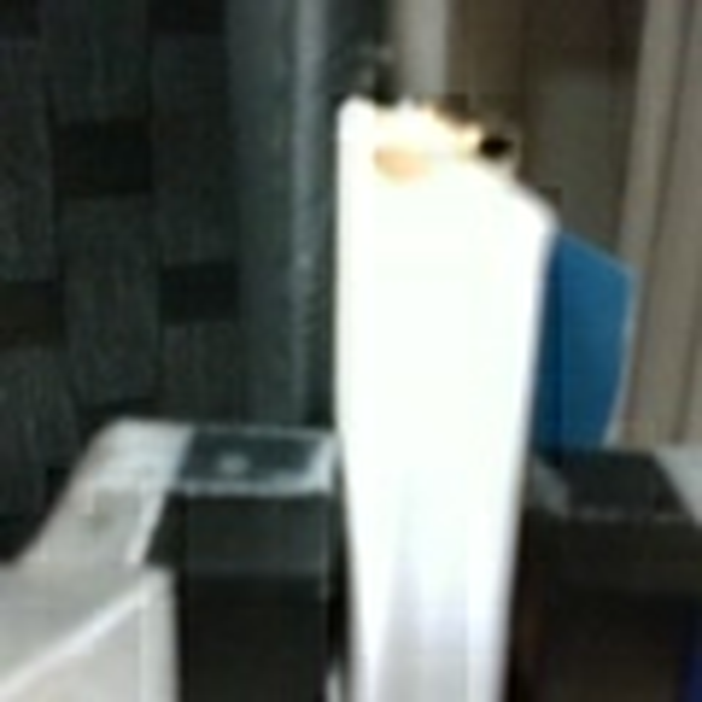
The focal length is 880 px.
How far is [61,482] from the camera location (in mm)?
393

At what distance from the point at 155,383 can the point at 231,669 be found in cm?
34.5

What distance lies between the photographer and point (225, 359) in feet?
1.327

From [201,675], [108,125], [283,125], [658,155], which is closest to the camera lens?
[201,675]

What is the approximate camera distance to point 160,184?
363 mm

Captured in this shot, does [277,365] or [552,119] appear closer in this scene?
[552,119]

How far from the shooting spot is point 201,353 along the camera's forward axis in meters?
0.399

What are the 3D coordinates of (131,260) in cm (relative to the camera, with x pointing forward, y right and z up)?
(37.0, -10.3, 4.9)

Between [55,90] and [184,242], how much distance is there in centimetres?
7.5

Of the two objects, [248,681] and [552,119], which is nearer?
[248,681]

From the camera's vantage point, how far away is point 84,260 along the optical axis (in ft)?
1.190

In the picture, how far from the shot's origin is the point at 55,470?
1.281ft

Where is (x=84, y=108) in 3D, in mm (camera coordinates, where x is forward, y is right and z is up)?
(342, -112, 103)

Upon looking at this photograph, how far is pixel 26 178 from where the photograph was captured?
0.343m

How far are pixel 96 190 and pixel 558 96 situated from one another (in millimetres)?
239

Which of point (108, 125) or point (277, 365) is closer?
point (277, 365)

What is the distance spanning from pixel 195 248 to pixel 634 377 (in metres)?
0.259

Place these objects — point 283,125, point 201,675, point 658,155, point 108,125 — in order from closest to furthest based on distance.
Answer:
point 201,675 < point 658,155 < point 283,125 < point 108,125

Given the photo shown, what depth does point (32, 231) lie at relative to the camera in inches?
13.82

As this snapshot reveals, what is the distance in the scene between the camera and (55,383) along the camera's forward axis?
1.239ft

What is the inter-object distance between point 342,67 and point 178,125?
178 millimetres

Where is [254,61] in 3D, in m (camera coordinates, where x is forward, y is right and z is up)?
(0.229, -0.032, 0.081)

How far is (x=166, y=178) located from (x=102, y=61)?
0.048 m
